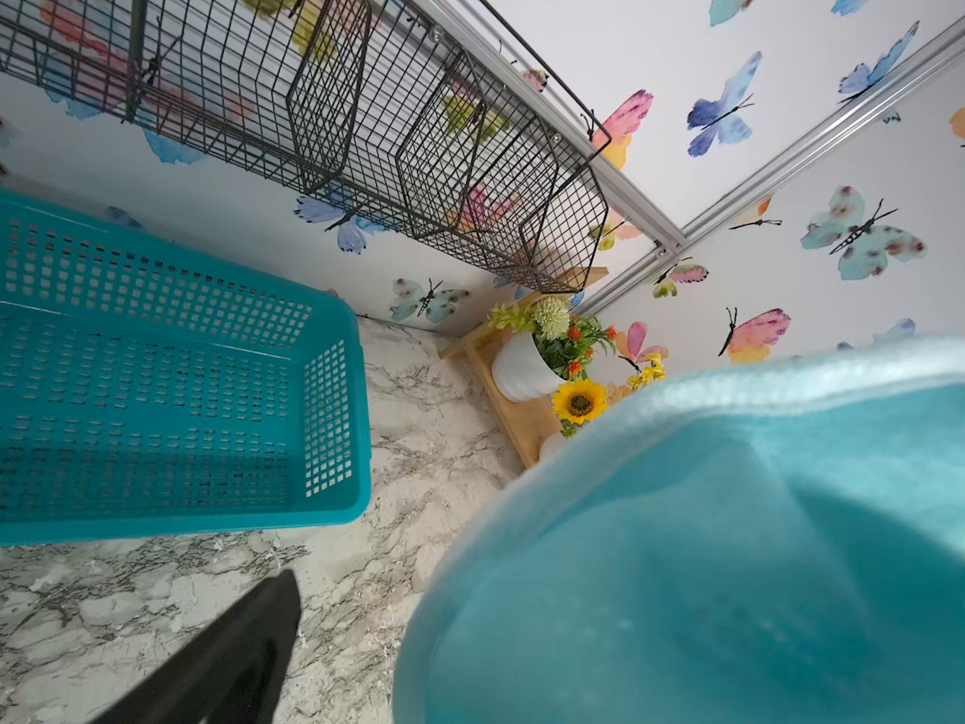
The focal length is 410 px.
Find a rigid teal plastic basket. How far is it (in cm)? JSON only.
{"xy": [135, 387], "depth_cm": 41.4}
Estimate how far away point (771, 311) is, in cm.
68.7
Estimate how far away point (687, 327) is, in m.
0.78
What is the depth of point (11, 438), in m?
0.34
